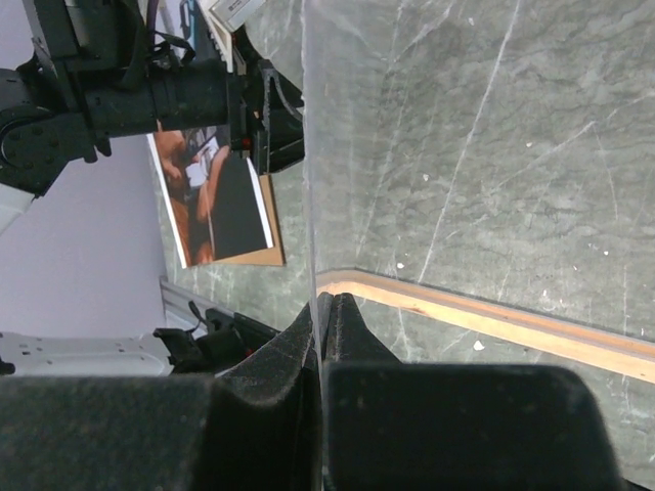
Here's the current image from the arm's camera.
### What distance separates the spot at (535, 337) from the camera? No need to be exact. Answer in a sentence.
Its depth is about 35 cm.

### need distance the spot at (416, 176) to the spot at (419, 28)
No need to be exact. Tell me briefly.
Roughly 13 cm.

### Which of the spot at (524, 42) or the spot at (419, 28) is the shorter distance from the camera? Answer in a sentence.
The spot at (524, 42) sits closer.

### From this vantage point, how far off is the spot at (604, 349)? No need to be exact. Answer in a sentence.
That's 31 cm.

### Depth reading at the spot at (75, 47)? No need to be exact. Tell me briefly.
Maybe 31 cm.

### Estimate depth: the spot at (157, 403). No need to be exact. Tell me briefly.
Depth: 3 cm.

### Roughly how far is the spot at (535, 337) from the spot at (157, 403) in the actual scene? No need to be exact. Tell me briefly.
37 cm or so.

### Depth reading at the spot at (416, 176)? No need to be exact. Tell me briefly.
Close to 41 cm.

